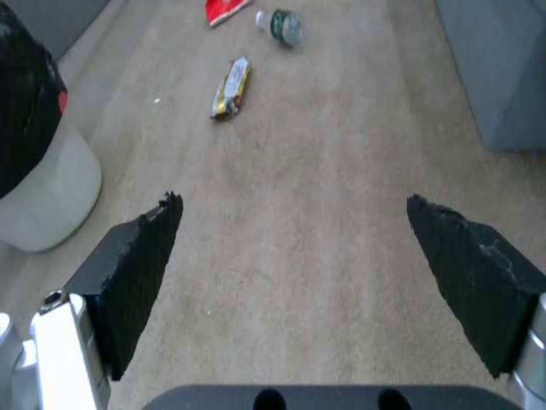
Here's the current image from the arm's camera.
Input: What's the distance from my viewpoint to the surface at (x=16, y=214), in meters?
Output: 0.484 meters
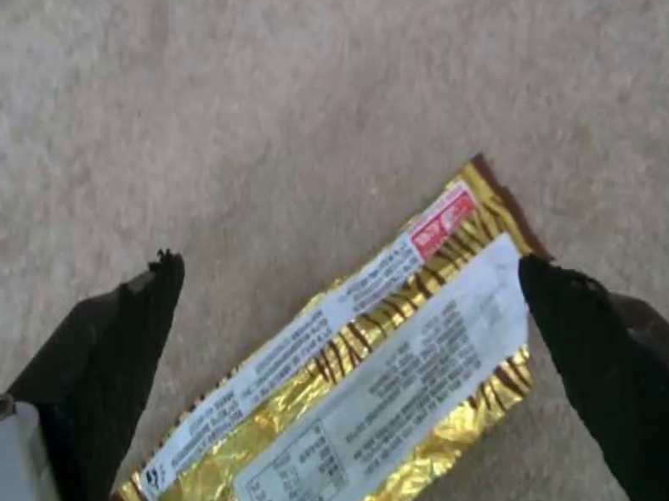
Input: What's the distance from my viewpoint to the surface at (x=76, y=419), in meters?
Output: 0.072 meters
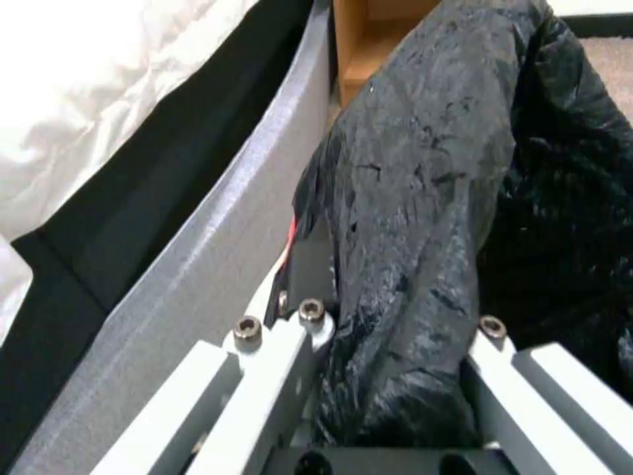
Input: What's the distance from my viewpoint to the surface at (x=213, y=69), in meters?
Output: 0.465 meters
